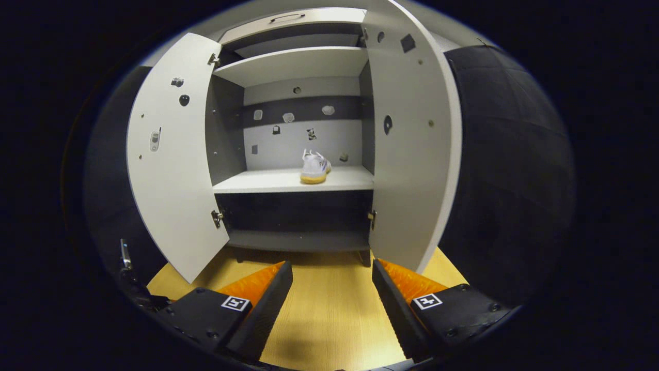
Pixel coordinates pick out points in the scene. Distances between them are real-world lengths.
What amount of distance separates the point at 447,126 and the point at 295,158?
1.942 feet

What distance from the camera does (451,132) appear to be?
0.114 meters

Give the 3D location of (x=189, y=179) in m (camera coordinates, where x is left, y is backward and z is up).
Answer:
(0.351, -0.300, 0.022)

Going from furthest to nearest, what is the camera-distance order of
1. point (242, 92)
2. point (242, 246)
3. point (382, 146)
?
point (242, 92)
point (242, 246)
point (382, 146)

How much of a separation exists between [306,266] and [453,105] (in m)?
0.604

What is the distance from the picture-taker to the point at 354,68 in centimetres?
45.5

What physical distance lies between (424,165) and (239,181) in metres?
0.506

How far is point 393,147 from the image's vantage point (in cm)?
26.4

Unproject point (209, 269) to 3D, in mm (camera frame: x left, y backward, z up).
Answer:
(454, -414, -353)

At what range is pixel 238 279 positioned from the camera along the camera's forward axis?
40.5 centimetres

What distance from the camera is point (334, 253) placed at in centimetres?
57.4

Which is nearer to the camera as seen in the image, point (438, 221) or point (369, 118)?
point (438, 221)

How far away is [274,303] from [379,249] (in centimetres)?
32.1

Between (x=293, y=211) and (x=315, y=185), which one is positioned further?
(x=293, y=211)

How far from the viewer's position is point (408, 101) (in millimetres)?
180

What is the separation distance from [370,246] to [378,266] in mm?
344

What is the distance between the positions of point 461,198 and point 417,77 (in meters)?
0.908

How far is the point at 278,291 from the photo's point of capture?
93mm

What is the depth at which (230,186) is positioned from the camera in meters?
0.417

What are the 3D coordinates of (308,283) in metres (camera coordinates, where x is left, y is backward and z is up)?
(0.066, -0.425, -0.346)

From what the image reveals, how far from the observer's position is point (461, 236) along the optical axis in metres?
0.689

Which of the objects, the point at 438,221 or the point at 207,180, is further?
the point at 207,180

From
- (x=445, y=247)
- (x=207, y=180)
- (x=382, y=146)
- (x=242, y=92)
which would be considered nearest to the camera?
(x=382, y=146)
